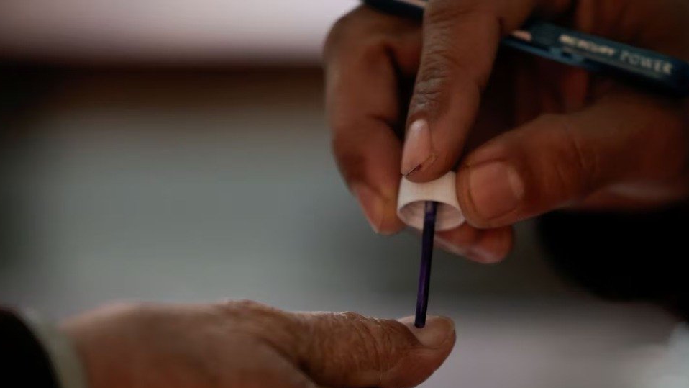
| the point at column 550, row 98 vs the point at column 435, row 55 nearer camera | The point at column 435, row 55. |
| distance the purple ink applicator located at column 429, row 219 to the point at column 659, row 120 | 8.7 centimeters. |
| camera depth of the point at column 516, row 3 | 35.8 centimeters. |
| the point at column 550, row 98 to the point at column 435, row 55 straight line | 7.8 centimeters. |
